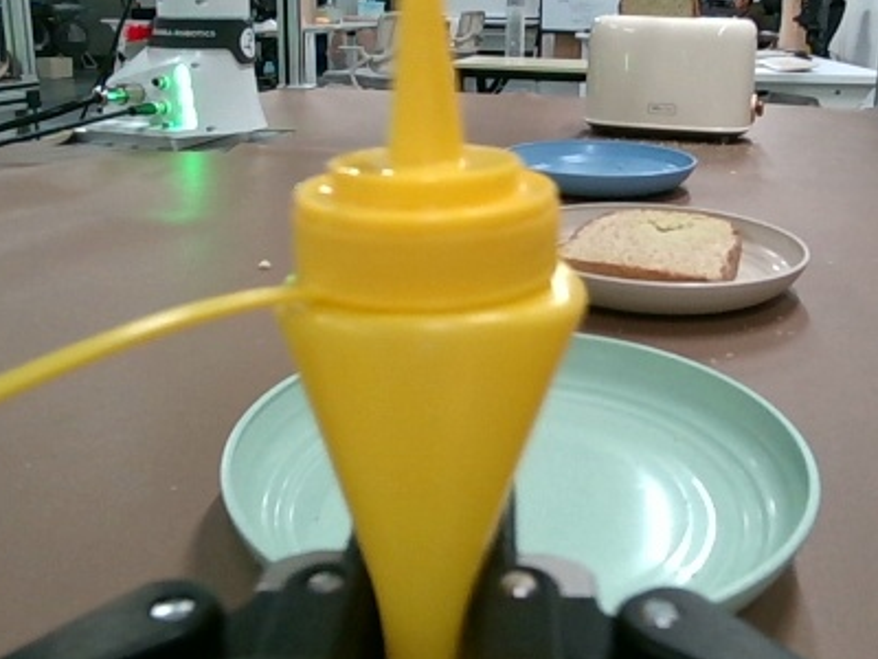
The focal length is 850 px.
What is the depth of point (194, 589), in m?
0.12
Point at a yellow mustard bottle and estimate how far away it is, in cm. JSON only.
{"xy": [433, 317], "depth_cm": 10.4}
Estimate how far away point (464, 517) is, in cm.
11.0
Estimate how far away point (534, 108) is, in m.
1.45
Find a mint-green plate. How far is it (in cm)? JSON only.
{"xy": [661, 473], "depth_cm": 31.3}
